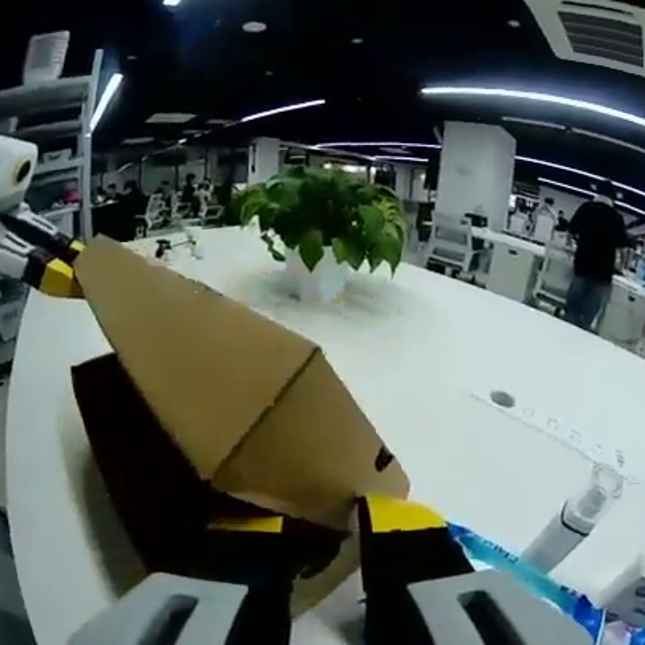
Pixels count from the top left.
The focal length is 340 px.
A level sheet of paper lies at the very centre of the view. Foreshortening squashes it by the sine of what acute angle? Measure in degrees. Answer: 24
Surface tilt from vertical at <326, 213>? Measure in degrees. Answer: 3
